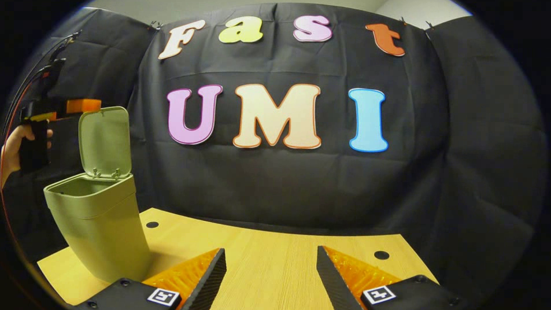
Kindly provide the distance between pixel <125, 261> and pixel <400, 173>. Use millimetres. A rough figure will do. 1001 mm
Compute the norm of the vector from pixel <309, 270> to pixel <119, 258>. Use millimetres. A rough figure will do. 469 mm
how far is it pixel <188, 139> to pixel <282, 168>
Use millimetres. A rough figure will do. 451 mm
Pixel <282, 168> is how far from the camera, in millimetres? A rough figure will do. 766 mm
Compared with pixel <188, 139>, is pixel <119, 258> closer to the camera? Yes
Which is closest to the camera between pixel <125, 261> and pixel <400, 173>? Pixel <125, 261>
